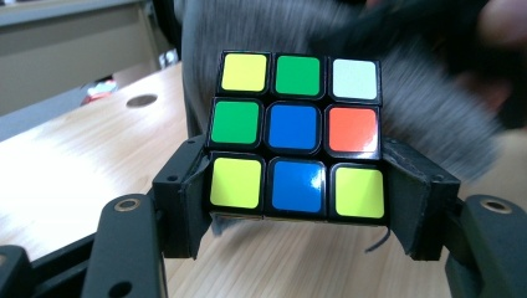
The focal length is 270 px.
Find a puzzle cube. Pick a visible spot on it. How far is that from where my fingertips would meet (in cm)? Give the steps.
Where the fingertips would meet: at (287, 153), depth: about 11.2 cm
Puzzle cube: at (297, 134), depth: about 8.9 cm
Forward = object depth - fingertip depth = 8.9 - 11.2 = -2.3 cm
Right of the fingertips: about 0.1 cm
Down from the fingertips: about -0.7 cm
Distance = sqrt(forward^2 + right^2 + down^2) = sqrt((-2.3)^2 + 0.1^2 + (-0.7)^2) = 2.4 cm
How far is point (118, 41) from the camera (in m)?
1.591
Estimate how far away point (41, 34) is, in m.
1.261
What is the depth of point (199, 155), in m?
0.088
